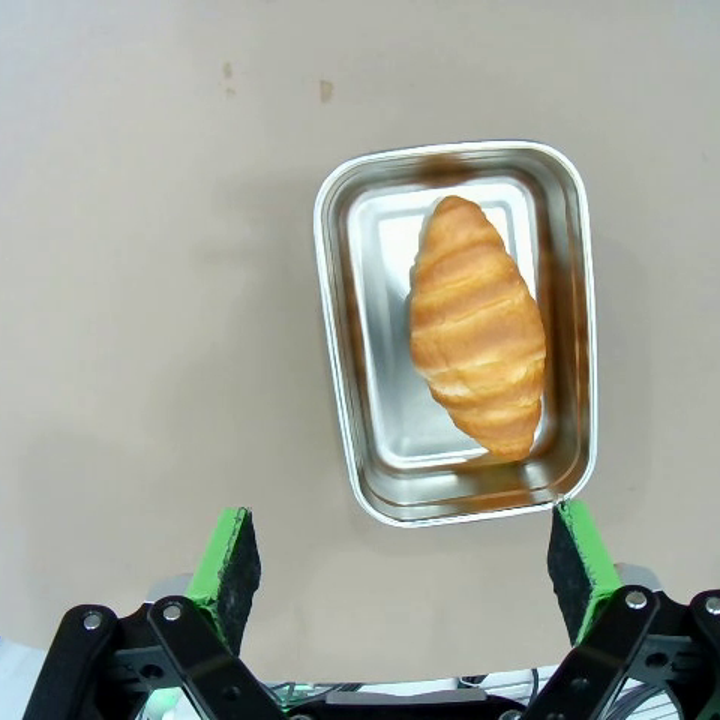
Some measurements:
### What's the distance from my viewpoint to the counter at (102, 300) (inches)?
11.8 inches.

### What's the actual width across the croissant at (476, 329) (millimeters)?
68 millimeters.

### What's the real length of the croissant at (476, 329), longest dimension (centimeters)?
12.6 centimeters.

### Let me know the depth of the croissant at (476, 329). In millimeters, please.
258 millimeters.

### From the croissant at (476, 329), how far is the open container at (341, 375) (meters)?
0.069 meters.

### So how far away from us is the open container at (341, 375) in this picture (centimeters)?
26.1 centimeters.

